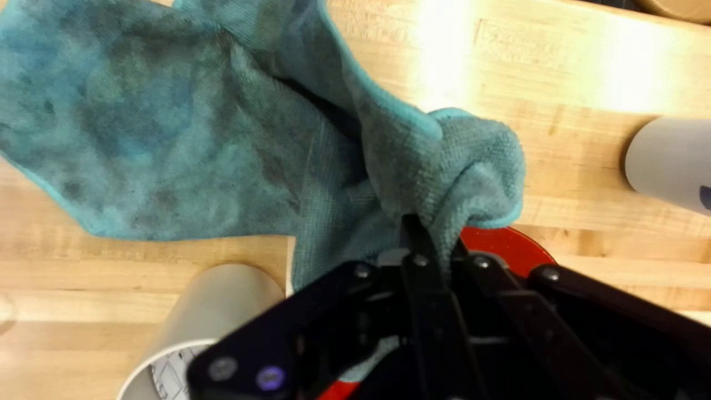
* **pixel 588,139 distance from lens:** 342 mm
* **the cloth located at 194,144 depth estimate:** 281 mm
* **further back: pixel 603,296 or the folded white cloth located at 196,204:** folded white cloth not visible
